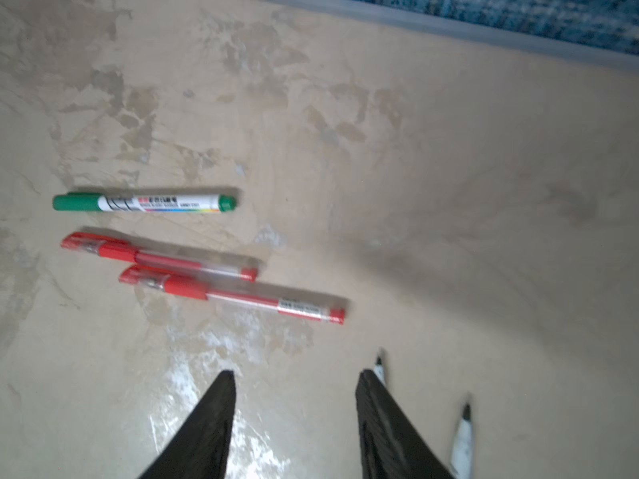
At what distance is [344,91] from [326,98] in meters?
0.012

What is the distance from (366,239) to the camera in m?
0.161

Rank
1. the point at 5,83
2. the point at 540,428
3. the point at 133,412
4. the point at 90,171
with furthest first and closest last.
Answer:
the point at 5,83, the point at 90,171, the point at 133,412, the point at 540,428

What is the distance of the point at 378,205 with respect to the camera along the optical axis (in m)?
0.162

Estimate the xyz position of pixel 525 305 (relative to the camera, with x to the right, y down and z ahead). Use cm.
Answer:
(10.4, 3.2, 14.8)

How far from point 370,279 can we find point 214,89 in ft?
0.527

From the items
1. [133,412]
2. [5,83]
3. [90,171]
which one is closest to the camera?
[133,412]

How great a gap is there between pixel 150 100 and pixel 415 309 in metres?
0.226

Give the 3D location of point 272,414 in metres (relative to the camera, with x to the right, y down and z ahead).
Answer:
(-0.028, 0.097, 0.159)

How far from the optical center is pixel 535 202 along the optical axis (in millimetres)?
152

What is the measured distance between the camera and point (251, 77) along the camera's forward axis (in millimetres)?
180

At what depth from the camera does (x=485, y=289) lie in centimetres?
15.1

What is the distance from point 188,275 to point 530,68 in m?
0.230

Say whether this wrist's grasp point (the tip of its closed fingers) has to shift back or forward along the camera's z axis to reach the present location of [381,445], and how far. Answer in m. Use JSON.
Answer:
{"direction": "back", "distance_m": 0.019}

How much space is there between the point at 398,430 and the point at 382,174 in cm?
12.4

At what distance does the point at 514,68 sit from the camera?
0.524 feet

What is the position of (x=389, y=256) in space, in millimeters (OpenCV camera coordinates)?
(39, 9, 158)

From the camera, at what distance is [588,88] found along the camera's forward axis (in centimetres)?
15.4

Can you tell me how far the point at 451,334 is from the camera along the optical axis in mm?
151

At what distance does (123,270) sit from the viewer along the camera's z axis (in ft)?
0.595

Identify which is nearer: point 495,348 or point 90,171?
point 495,348

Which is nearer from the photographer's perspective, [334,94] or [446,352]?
[446,352]

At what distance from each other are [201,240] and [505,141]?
0.615ft

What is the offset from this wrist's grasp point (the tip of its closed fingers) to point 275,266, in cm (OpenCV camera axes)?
(-1.9, -3.4, 7.2)

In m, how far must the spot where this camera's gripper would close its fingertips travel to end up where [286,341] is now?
0.068

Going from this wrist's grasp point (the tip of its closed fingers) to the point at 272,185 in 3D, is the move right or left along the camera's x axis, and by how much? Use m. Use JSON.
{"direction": "left", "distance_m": 0.021}
